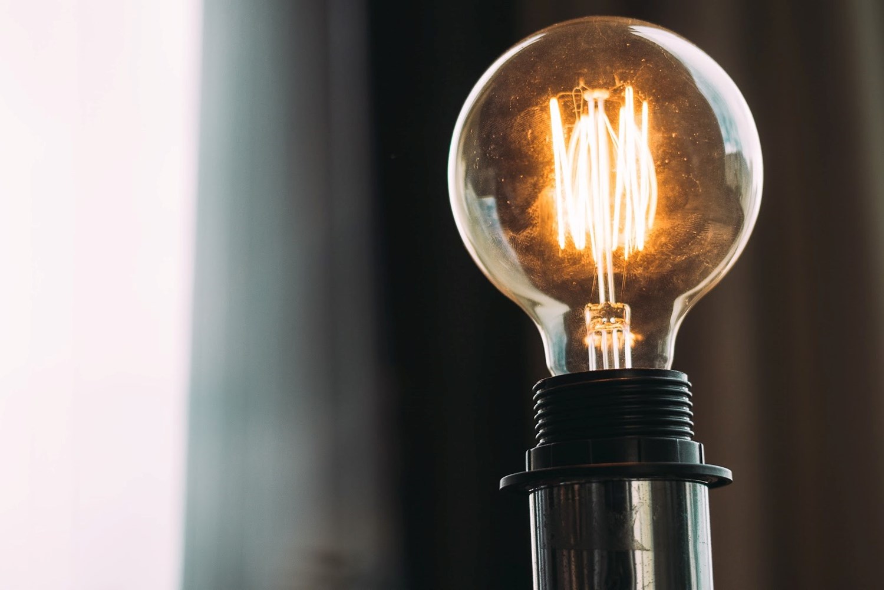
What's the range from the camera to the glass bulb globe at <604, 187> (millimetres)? The glass bulb globe at <604, 187> sits about 365 millimetres away.
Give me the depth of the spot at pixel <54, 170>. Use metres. Roughly 0.453 metres.
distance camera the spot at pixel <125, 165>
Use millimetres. It's about 483 millimetres away.
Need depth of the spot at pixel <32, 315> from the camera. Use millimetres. It's about 435 millimetres away.
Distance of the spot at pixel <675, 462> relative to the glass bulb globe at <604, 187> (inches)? It comes to 2.9 inches.
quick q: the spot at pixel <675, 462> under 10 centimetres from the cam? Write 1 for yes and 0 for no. 0
